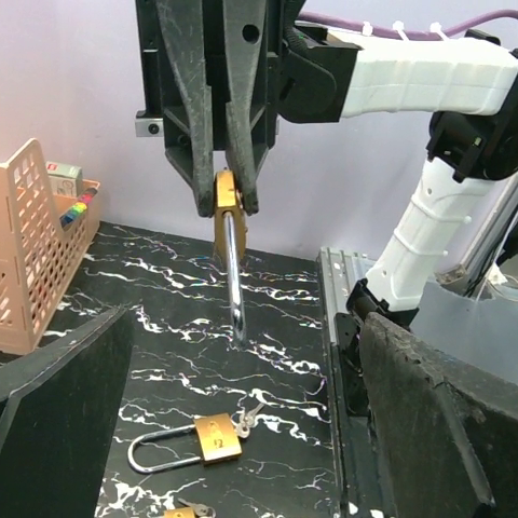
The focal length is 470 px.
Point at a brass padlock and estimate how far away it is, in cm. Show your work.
Pixel: (221, 447)
Endpoints: (179, 427), (187, 465)
Size in pixels = sqrt((187 - 179)^2 + (465 - 427)^2) = 39 px
Real size: about 4.5 cm
Distance from the camera = focal length * real size / size in pixels = 470 * 4.5 / 39 = 54.2 cm
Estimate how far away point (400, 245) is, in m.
0.571
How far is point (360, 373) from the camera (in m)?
0.669
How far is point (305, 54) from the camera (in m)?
0.318
